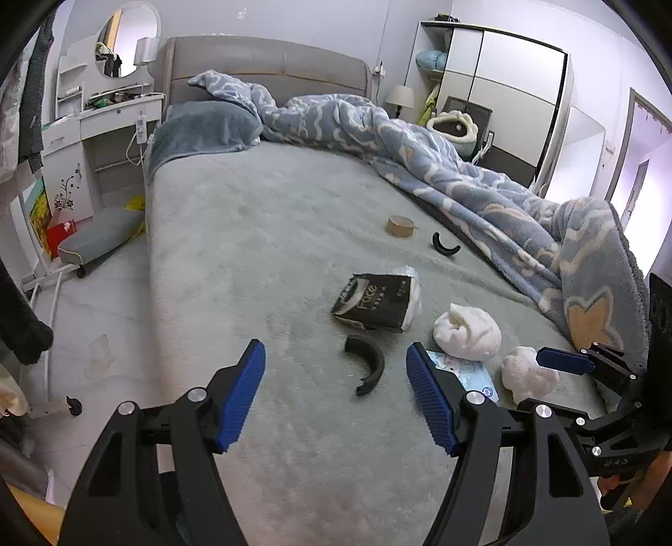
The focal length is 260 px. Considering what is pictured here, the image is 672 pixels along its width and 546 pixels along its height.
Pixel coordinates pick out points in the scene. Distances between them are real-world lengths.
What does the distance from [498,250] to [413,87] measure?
100.02 inches

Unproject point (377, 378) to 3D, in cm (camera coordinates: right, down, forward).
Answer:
(3.3, 7.6, 18.4)

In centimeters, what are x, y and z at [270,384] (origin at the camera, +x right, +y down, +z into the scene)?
(-5.0, 8.4, 18.7)

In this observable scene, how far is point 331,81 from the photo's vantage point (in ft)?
4.78

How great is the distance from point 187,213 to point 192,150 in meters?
0.47

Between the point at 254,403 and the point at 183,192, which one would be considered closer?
the point at 254,403

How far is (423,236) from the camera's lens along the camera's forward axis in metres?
0.43

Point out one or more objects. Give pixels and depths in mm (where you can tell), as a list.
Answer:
- black tissue pack [374,300]: 232 mm
- wardrobe [504,97]: 1340 mm
- grey cushion [100,235]
- blue patterned duvet [462,168]
- blue wet-wipe packet [474,374]: 197 mm
- white dressing table [104,126]

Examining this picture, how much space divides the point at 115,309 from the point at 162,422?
0.93 m

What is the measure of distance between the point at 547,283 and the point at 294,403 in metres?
0.41

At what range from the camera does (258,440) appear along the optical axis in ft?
0.50

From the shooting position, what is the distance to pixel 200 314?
23.2 centimetres

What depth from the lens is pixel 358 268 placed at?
1.055 feet

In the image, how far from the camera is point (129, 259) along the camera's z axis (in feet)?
2.82

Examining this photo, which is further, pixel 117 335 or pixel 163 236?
pixel 117 335

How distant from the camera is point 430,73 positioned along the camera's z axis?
6.274 ft

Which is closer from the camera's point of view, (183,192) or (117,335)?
(183,192)

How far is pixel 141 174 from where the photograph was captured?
1.19m
